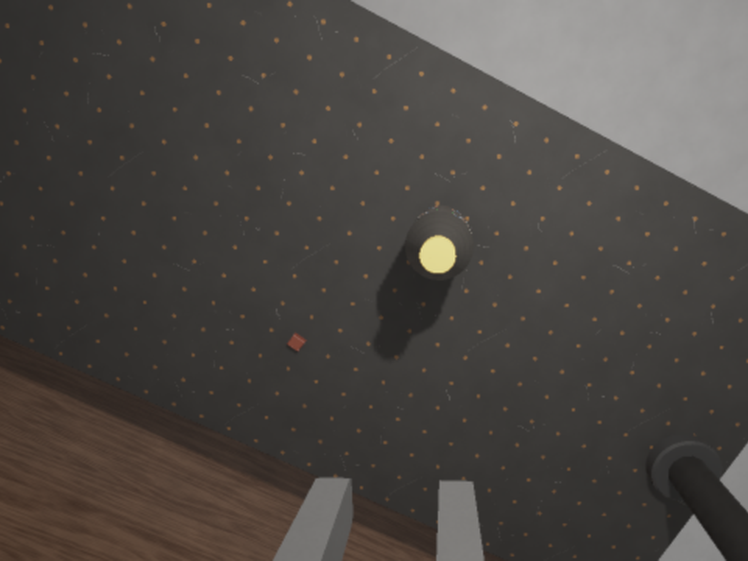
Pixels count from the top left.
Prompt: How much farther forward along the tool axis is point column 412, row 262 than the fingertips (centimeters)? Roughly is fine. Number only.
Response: 34

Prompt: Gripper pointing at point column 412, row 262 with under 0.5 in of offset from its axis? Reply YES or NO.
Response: NO.

